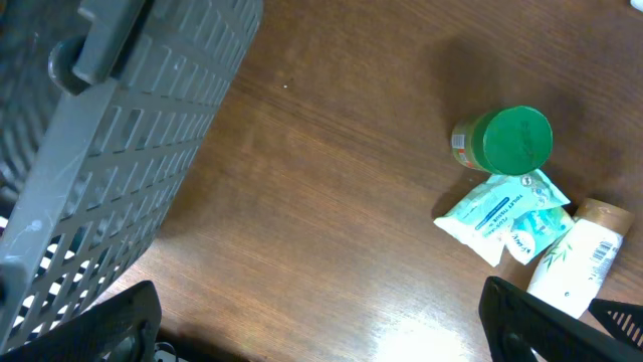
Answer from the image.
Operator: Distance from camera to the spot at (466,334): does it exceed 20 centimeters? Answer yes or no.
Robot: Yes.
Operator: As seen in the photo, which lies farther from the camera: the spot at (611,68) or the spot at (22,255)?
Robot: spot at (611,68)
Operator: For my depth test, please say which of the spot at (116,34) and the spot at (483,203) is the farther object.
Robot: spot at (483,203)
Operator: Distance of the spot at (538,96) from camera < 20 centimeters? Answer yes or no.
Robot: No.
